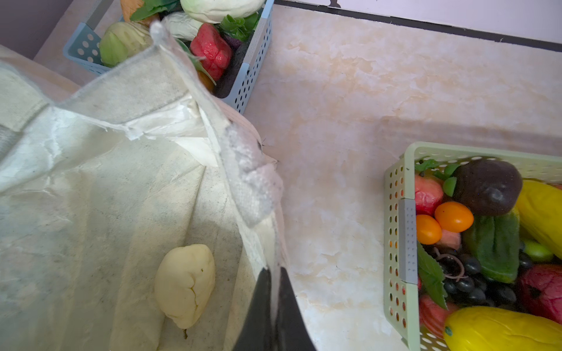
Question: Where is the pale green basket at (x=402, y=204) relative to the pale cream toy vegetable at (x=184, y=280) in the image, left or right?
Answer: Right

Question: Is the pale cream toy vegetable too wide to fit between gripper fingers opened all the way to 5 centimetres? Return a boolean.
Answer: True

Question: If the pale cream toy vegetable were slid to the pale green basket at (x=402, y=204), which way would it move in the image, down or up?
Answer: Up

